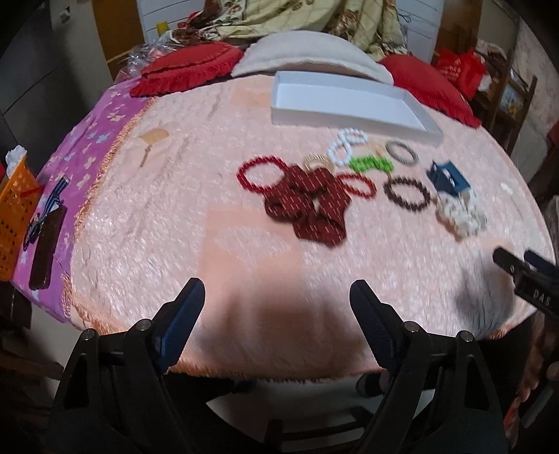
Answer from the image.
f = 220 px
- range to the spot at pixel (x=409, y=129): 30.0 centimeters.
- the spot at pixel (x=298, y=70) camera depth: 44.3 centimeters.
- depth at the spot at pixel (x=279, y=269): 20.4 centimeters.
